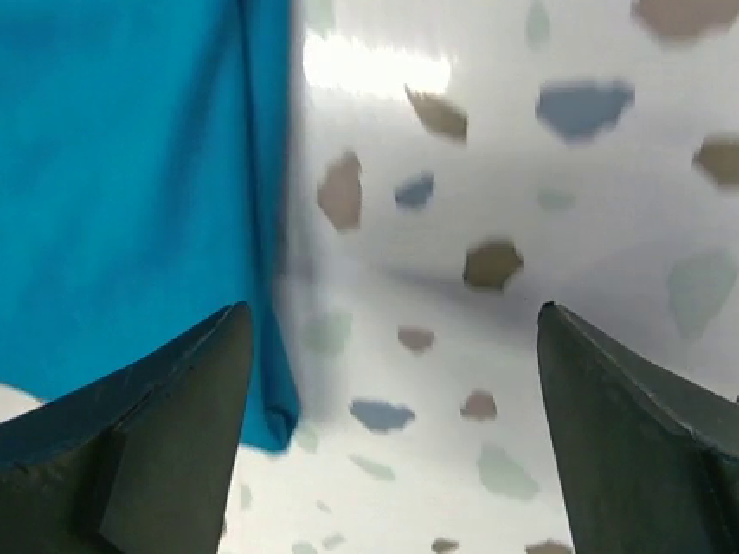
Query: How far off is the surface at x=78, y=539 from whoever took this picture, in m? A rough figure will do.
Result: 0.07 m.
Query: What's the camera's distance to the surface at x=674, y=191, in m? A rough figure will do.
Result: 0.13 m.
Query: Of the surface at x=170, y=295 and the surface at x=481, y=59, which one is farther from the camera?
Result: The surface at x=170, y=295.
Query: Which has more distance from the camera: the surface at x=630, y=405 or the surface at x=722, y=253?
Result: The surface at x=722, y=253.
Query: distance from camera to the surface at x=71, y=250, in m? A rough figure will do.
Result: 0.18 m.
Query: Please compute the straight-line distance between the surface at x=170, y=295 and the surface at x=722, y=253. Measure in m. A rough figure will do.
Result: 0.13 m.
